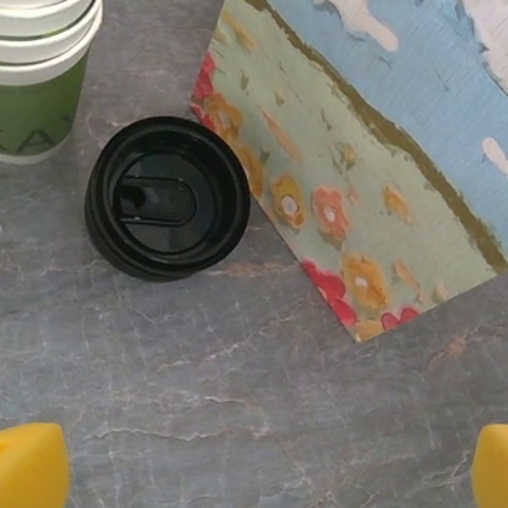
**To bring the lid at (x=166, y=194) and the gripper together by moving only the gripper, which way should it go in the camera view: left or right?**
Left

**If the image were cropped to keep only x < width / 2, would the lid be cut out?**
No

